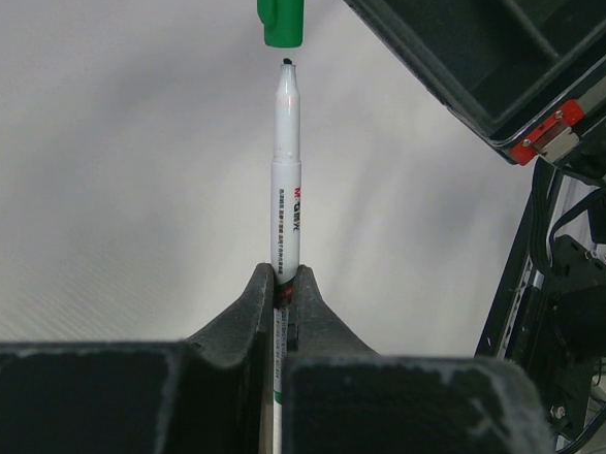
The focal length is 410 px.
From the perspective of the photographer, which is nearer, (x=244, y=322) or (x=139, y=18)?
(x=244, y=322)

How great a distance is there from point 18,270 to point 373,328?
0.254 m

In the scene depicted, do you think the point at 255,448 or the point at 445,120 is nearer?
the point at 255,448

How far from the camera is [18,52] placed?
0.310 metres

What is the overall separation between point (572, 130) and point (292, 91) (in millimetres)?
77

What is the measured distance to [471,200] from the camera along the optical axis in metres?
0.416

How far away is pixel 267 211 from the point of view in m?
0.331

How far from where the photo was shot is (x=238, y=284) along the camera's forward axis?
0.301 metres

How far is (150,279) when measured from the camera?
0.923ft

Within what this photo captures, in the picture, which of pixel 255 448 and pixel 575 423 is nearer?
pixel 255 448

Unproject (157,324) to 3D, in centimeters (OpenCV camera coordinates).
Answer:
(-9.8, 6.6, 27.2)

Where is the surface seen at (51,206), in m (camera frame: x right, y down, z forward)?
(-0.173, -0.014, 0.277)

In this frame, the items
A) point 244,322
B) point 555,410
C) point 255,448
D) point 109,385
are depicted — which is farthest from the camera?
point 555,410

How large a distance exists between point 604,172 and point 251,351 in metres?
0.142

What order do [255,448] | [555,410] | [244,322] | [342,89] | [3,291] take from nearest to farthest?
[255,448], [244,322], [3,291], [555,410], [342,89]

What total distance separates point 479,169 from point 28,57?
42.9 centimetres

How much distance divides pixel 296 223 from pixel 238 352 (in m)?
0.061

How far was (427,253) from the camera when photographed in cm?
37.1

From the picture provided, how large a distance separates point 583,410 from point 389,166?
0.917 feet

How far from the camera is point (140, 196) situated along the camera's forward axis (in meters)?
0.300

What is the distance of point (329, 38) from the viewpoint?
1.420ft

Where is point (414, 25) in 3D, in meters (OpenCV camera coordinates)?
(0.028, -0.051, 0.102)

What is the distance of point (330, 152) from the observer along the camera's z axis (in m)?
0.376
